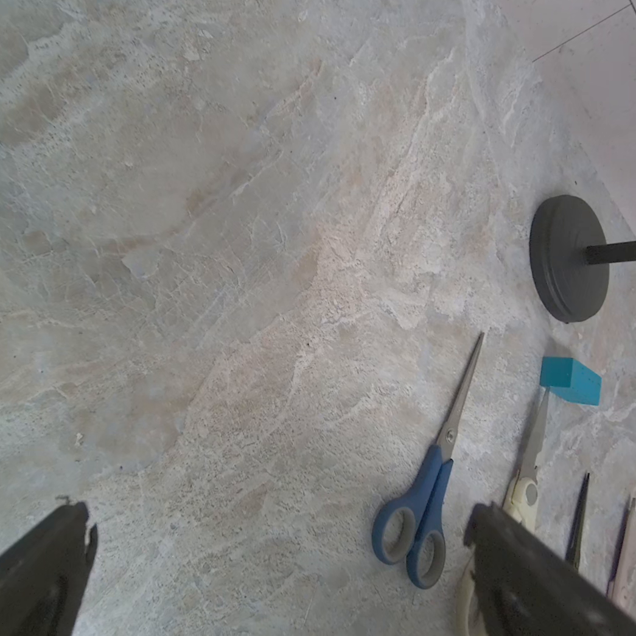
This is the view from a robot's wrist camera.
Centering the tool tip on the teal block calls for a sideways translation of 24 cm right.
To be in line with the dark blue scissors, the fingertips should slide 9 cm right.
Counting only the direction the gripper points, the dark blue scissors is ahead of the jaw tips by 11 cm.
Counting only the direction the gripper points, the teal block is ahead of the jaw tips by 21 cm.
